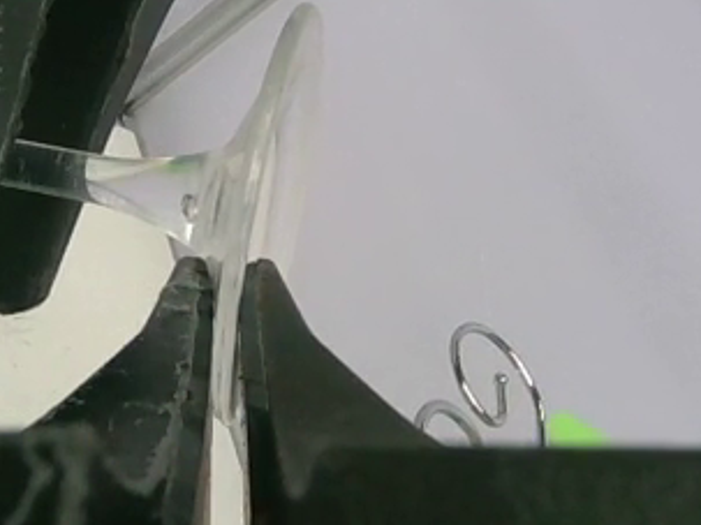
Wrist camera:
In this image, the depth of the point at x=598, y=281 is roughly 71.6cm.
In this image, the depth of the point at x=130, y=299 is roughly 77.6cm.
In this image, the depth of the point at x=433, y=5 is roughly 82.7cm.
In this image, the depth of the point at x=158, y=482 is roughly 4.3cm.
In this image, the depth of the point at x=556, y=114 is roughly 75.4cm.
In this image, the depth of the point at x=315, y=433 is roughly 8.0cm.
The point at x=52, y=123 has a depth from the camera of 15.1cm.
